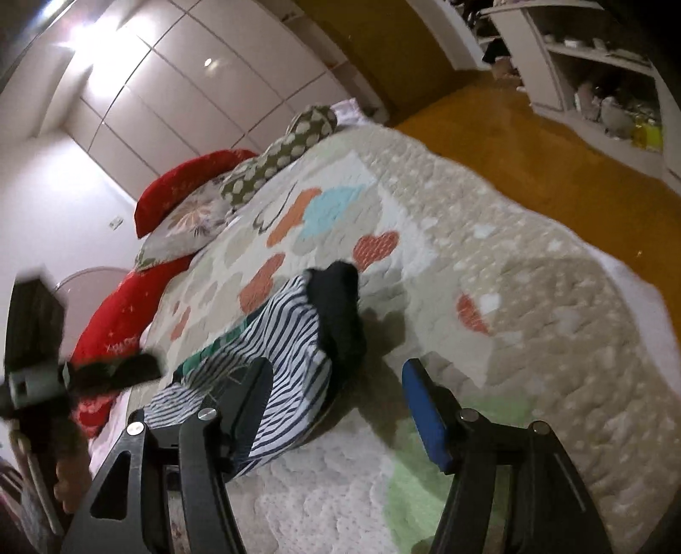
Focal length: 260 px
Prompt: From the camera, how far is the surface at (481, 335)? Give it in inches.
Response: Approx. 4.7 in

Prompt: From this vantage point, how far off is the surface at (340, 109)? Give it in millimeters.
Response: Approx. 1061 mm

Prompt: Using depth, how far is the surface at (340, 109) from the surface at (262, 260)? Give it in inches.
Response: Approx. 43.9 in

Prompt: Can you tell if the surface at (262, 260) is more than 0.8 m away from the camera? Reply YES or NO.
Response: NO

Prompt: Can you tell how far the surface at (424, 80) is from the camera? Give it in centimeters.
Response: Approx. 189.9 cm

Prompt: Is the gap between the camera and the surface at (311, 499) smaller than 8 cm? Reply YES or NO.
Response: NO

